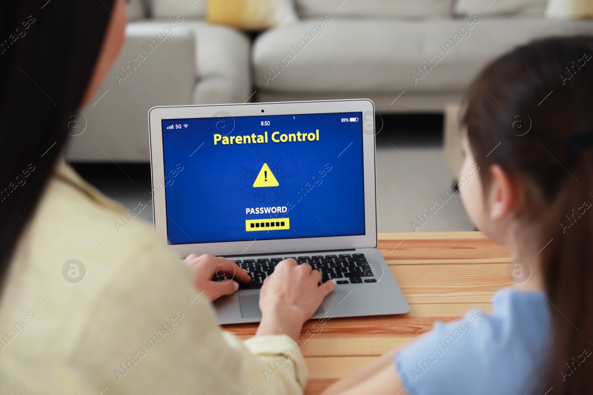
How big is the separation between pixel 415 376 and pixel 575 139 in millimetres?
272

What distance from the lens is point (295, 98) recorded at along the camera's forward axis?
3055 mm

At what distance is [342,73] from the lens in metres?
2.95

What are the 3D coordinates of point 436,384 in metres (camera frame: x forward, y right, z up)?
(0.54, 0.14, -0.19)

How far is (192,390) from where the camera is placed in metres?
0.46

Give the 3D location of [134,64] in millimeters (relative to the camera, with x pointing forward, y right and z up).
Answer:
(2340, -708, 584)

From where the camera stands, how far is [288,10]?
131 inches

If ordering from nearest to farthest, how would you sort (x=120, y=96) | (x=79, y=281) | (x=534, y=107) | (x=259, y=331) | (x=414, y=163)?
(x=79, y=281)
(x=534, y=107)
(x=259, y=331)
(x=120, y=96)
(x=414, y=163)

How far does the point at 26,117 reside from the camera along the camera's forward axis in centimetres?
37

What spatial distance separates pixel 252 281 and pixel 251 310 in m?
0.08

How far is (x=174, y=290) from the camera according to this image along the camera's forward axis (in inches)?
16.5

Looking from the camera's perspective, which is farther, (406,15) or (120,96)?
(406,15)

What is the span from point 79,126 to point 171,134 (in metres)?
1.43

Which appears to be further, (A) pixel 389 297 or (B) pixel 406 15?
(B) pixel 406 15

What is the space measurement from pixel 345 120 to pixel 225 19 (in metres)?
2.58

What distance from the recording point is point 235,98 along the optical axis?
8.93 feet

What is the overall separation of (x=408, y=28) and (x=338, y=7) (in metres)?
0.57

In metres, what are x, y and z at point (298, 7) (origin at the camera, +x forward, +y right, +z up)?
(3.49, 0.01, 1.24)

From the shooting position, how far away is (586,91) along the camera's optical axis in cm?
48

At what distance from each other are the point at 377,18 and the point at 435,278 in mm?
2876

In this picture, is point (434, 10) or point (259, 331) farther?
point (434, 10)

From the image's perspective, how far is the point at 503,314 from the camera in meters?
0.55

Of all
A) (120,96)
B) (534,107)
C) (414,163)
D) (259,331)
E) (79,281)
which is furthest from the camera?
(414,163)
